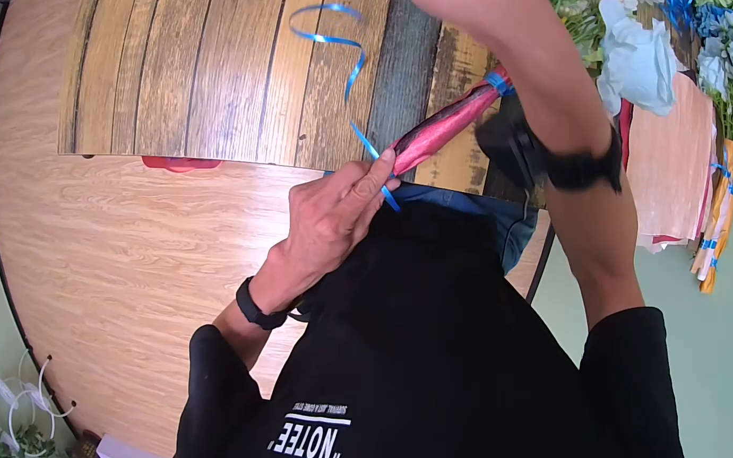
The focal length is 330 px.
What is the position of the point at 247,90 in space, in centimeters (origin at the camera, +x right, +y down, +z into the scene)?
(-12.2, -14.3, 30.0)

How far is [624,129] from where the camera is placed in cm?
31.1

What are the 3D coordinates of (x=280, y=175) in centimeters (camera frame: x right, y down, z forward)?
(-28.5, -17.9, 105.8)

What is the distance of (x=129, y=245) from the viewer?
1.10m

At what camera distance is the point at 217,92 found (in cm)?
29.8

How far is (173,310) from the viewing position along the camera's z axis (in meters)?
1.22

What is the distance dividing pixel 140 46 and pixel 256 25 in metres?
0.15

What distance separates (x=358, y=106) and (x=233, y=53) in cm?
14.6

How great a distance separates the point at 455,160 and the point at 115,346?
1.82 meters

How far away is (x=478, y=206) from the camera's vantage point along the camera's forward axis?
0.53 meters

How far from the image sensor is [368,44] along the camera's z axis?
0.29m

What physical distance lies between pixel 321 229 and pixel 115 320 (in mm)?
1560

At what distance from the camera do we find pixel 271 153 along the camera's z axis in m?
0.32

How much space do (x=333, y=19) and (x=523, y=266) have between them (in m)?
1.18

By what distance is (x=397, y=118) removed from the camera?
1.042 ft

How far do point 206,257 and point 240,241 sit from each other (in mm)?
164

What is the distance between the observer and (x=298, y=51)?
11.53 inches

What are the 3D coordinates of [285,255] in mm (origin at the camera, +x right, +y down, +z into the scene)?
(-81, 26, 321)
